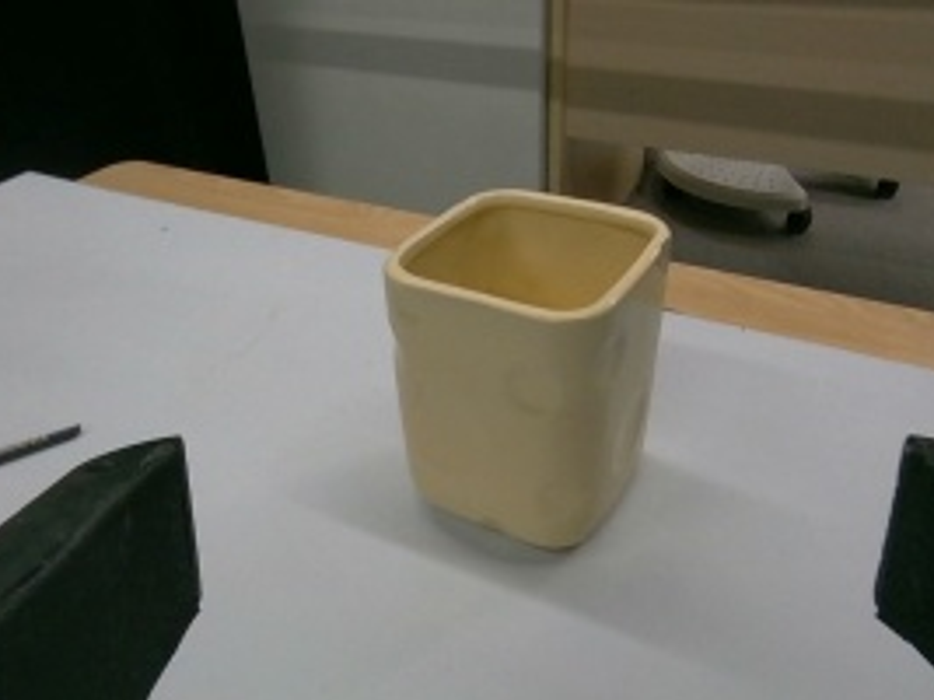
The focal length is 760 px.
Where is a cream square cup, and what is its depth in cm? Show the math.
Pixel: (526, 278)
Edge pixels: (493, 530), (535, 194)
Size in pixels = sqrt((535 - 493)^2 + (530 - 194)^2) = 339 px
Physical size: about 12.9 cm
Depth = focal length * physical size / size in pixels = 760 * 12.9 / 339 = 28.9 cm
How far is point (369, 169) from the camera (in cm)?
174.1
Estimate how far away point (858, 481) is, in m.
0.315
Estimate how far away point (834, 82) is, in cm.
123.3
